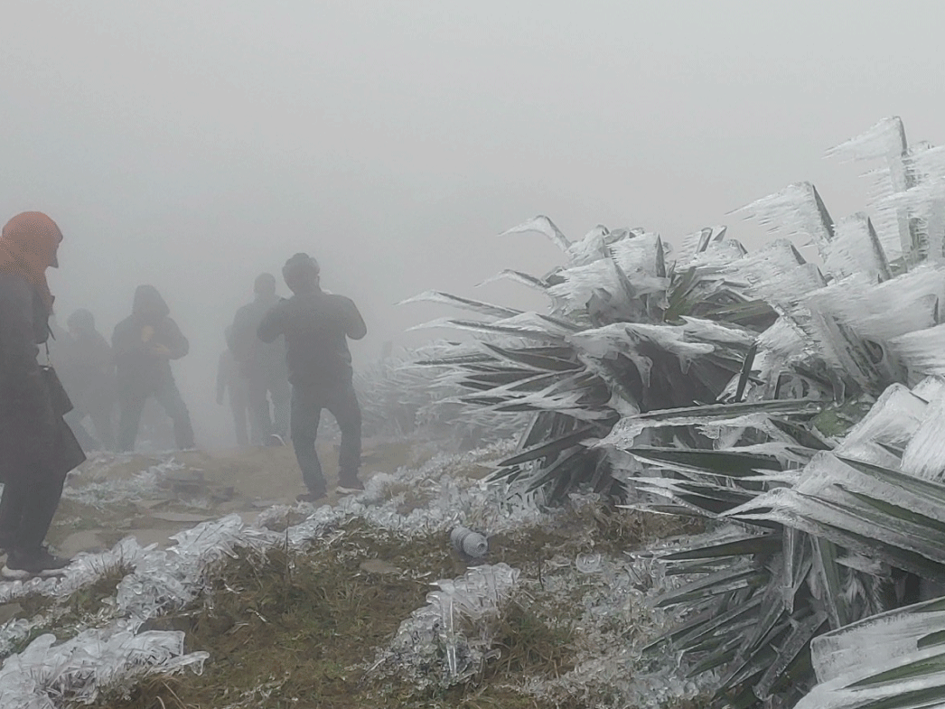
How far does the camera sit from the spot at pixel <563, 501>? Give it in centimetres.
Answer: About 342.6 centimetres
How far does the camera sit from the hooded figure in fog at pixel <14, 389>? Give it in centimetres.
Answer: About 405.0 centimetres
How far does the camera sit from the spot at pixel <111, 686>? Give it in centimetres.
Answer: About 191.5 centimetres
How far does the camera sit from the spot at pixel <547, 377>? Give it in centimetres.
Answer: About 292.7 centimetres
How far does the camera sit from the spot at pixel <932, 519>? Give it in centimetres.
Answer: About 139.2 centimetres
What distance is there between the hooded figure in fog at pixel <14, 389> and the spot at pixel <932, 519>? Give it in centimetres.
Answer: About 397.7 centimetres
